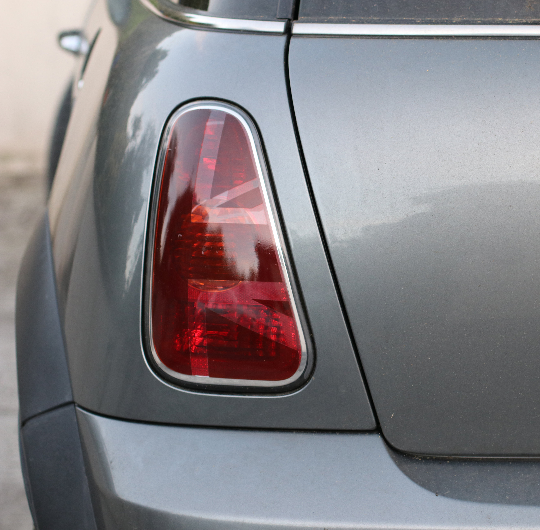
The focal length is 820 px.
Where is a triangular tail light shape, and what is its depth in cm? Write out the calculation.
Location: (220, 259)
Edges: (198, 104), (237, 385)
Apparent span = sqrt((237 - 198)^2 + (385 - 104)^2) = 284 px
True span: about 31.0 cm
Depth = focal length * true span / apparent span = 820 * 31.0 / 284 = 89.5 cm
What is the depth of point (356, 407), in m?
0.913
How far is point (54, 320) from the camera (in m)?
1.065
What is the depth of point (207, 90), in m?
0.885
